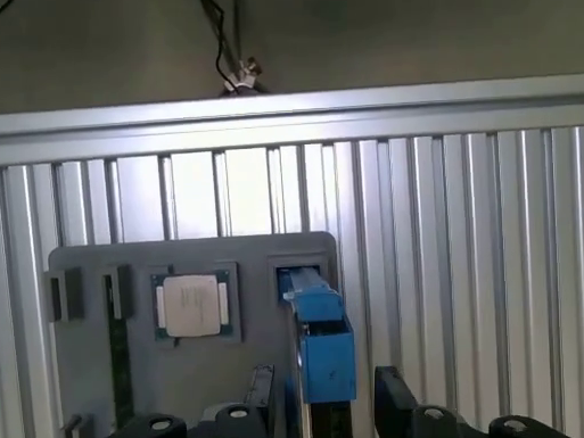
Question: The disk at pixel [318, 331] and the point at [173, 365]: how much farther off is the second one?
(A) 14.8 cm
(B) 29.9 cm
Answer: A

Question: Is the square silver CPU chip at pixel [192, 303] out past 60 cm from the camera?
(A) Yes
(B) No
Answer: B

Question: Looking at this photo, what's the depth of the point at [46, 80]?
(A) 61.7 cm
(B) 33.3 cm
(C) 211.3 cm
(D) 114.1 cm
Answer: D

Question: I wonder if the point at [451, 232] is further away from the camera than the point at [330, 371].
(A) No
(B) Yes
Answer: B

